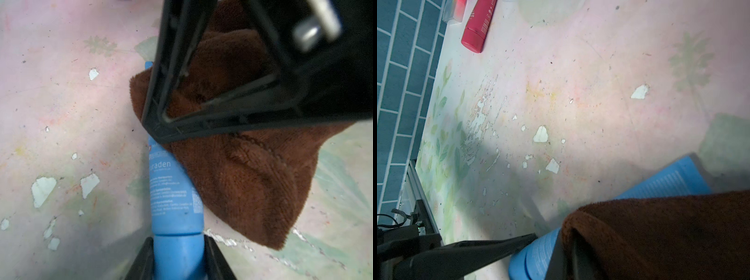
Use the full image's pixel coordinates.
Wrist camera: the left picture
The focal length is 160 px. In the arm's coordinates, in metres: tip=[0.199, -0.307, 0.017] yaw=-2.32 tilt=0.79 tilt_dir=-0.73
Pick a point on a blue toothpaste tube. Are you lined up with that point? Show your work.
Blue toothpaste tube: at (173, 193)
Where the gripper would land, going straight down: (179, 238)
Offset right in the picture ≈ -0.003 m
Offset up in the picture ≈ 0.023 m
Picture right, in the arm's axes = (cos(yaw), sin(yaw)) = (cos(-2.32), sin(-2.32)) = (-0.681, -0.732)
Picture up, in the arm's axes = (-sin(yaw), cos(yaw)) = (0.732, -0.681)
Move = offset right · picture right + offset up · picture up = -0.003 · (-0.681, -0.732) + 0.023 · (0.732, -0.681) = (0.019, -0.013) m
New position = tip + move = (0.199, -0.307) + (0.019, -0.013) = (0.218, -0.320) m
Length of the move = √(0.019² + (-0.013)²) = 0.023 m
Lined up (within 0.02 m)? 0.023 ≥ 0.02, so no
